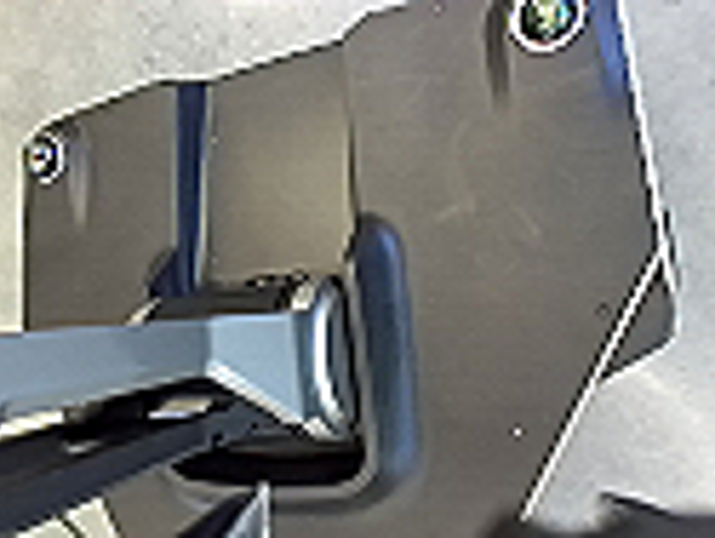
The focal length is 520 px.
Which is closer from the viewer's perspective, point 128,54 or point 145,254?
point 145,254

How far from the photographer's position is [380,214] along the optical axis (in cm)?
43.4

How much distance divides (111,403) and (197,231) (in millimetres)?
263

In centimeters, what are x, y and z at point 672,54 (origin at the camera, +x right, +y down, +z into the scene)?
(37.2, -25.4, 60.5)

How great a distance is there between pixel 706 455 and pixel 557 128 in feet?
1.475

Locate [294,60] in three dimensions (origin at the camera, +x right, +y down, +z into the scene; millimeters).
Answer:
(-67, -224, 554)

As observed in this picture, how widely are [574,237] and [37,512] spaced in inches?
14.24

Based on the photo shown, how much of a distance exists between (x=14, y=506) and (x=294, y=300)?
0.649 feet

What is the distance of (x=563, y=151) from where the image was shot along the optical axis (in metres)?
0.393

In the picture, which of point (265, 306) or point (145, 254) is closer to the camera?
point (265, 306)

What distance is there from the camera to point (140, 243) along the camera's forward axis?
53.8cm

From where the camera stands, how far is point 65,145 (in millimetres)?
584

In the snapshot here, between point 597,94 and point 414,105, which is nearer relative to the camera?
point 597,94

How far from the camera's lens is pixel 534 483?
371 millimetres

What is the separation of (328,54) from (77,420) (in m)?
0.413

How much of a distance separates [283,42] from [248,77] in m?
0.249

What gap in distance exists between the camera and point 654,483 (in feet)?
1.995

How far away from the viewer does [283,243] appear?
0.513 m

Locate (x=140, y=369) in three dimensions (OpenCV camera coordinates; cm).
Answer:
(-10.0, 4.6, 23.9)

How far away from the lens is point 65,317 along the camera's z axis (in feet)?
1.873

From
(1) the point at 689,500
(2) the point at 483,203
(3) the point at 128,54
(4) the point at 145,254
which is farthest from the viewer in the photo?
(3) the point at 128,54

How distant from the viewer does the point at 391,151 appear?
43.9cm

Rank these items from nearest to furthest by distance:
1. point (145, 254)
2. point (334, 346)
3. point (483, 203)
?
1. point (334, 346)
2. point (483, 203)
3. point (145, 254)
